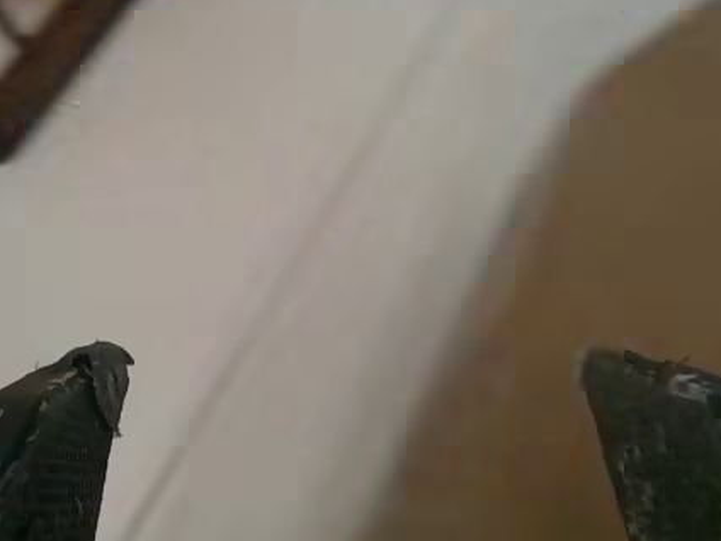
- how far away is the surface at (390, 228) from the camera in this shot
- 26.1 cm.
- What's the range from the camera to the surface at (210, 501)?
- Close to 21.6 cm.
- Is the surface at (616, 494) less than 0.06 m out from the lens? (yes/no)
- no
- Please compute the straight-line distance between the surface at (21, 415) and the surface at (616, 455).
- Best guess: 7.8 cm.
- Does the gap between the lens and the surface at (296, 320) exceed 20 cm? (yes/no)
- yes
